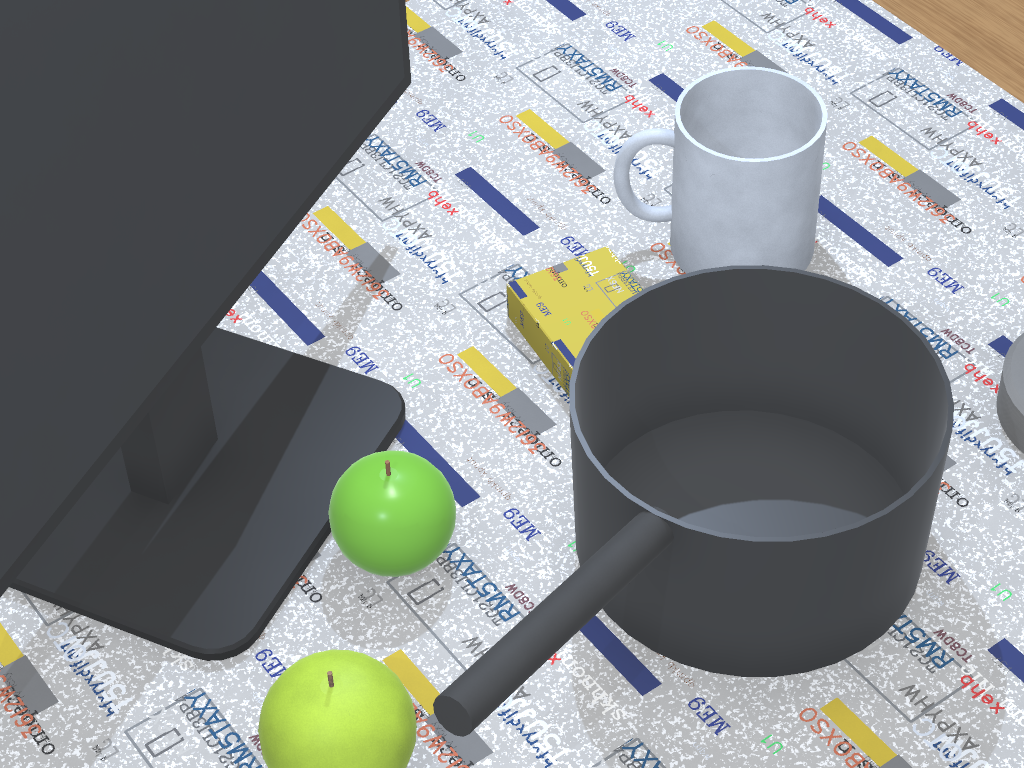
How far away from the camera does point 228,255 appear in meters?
1.166

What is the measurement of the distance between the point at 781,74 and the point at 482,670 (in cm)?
50.9

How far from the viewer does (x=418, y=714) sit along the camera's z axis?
1118 millimetres

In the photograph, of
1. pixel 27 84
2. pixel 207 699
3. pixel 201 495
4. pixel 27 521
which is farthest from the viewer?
pixel 201 495

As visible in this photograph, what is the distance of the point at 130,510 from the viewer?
1208mm

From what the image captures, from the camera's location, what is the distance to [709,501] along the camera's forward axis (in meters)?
1.210

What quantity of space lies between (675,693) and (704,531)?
116 mm

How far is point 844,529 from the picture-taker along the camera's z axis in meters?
1.048

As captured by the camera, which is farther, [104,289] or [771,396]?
[771,396]

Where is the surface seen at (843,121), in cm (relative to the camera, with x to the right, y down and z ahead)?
(22.5, -17.8, 144.9)

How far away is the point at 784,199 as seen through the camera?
128.4cm

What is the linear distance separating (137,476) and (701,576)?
0.337 meters

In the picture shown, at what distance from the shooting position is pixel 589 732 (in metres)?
1.107

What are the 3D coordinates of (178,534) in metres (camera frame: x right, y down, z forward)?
(-0.187, 0.084, 1.195)

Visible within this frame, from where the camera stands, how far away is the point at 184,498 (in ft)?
3.982

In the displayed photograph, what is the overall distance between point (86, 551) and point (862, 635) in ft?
1.406

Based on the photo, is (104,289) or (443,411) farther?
(443,411)
